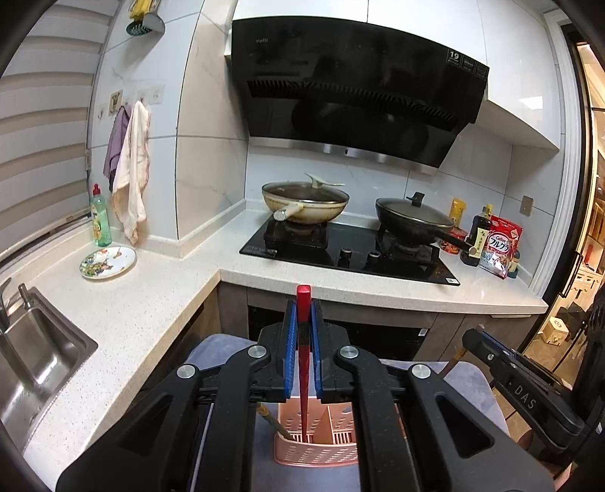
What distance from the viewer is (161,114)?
47.5 cm

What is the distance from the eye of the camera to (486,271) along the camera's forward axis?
799 millimetres

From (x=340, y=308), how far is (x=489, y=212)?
0.84m

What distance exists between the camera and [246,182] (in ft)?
3.67

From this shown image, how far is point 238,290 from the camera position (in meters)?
0.65

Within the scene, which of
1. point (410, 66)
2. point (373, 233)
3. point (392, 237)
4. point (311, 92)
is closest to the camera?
point (410, 66)

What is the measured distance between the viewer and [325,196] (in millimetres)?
774

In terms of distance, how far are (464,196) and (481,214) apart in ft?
0.85

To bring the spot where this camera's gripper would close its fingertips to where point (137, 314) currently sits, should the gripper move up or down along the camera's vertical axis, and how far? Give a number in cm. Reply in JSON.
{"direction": "down", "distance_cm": 11.3}

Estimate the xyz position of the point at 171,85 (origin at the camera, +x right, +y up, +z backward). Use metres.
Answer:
(-0.356, 0.433, -0.441)

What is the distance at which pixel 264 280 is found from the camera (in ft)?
2.01

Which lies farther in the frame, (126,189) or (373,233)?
(373,233)

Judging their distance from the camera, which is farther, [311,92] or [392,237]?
[392,237]

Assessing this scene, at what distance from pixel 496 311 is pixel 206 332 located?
3.083 feet

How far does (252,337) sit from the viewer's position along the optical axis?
74.6cm

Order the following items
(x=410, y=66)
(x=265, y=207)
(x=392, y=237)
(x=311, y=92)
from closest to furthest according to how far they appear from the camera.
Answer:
1. (x=410, y=66)
2. (x=311, y=92)
3. (x=392, y=237)
4. (x=265, y=207)

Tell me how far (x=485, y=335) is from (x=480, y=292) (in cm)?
68.9

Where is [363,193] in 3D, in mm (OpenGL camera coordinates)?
(290, 250, -1072)

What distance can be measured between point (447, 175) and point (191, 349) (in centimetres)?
127.0

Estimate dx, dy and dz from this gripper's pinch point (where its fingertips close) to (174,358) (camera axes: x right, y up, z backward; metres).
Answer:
(-0.272, -0.206, -0.267)

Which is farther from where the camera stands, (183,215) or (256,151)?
(256,151)

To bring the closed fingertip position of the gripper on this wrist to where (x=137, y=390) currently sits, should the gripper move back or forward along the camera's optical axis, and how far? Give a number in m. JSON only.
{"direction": "forward", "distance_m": 0.135}

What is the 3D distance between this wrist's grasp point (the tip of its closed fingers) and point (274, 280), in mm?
489

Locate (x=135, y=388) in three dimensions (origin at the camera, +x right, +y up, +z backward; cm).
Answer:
(-28.6, -24.2, -26.2)

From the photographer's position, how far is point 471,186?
3.176ft

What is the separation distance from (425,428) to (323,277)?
1.979 ft

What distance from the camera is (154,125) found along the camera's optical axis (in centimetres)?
48.7
